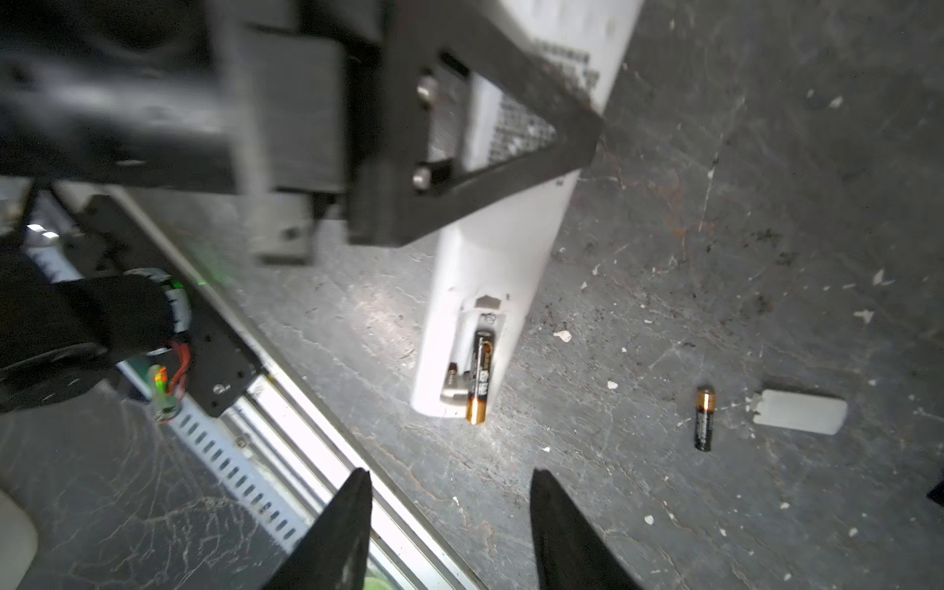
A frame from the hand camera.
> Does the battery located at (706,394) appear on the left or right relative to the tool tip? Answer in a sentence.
To center on the battery located at (706,394), the arm must translate right.
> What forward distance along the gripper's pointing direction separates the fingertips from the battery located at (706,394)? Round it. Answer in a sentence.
Projected onto the approach axis, the distance from the fingertips to the battery located at (706,394) comes to 0.12 meters.
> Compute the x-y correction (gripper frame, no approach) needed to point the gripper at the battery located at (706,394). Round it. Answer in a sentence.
To line the gripper up with the battery located at (706,394) in its own frame, it should move 0.19 meters to the right and 0.08 meters down.
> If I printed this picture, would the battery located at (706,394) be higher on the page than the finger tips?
Yes.
